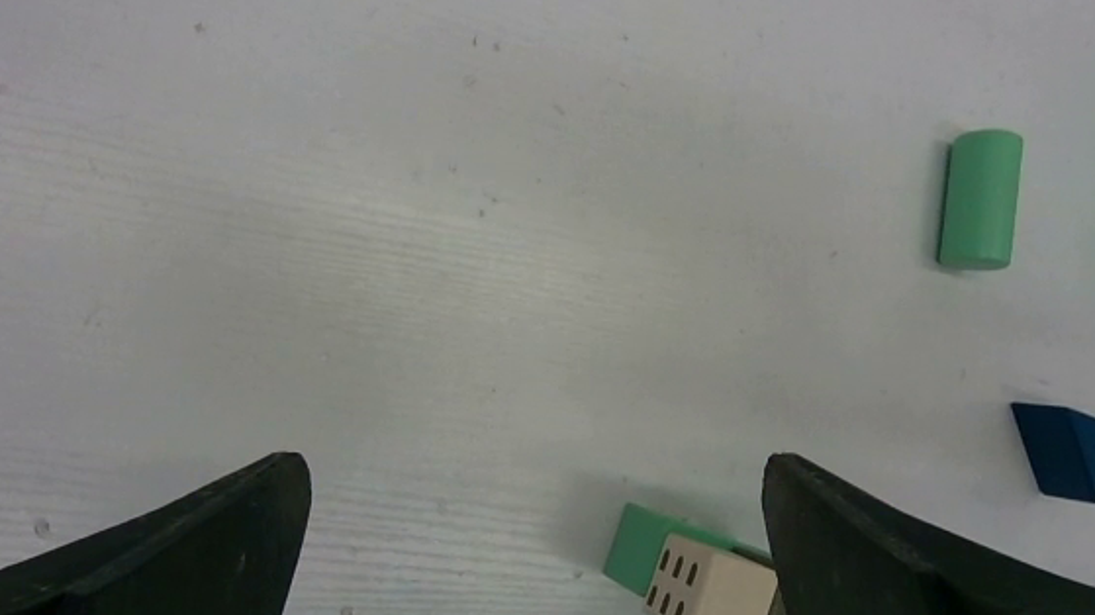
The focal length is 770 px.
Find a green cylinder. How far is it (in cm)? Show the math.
Location: (982, 187)
Edge pixels: (973, 268), (988, 130)
Span in the image = sqrt((988 - 973)^2 + (268 - 130)^2) = 139 px
Physical span: about 6.3 cm
Distance from the camera = focal length * physical span / span in the image = 770 * 6.3 / 139 = 34.9 cm
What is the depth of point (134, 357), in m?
0.219
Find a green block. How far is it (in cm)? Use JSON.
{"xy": [633, 555], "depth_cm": 27.6}
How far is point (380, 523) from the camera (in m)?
0.251
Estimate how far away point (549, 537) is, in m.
0.278
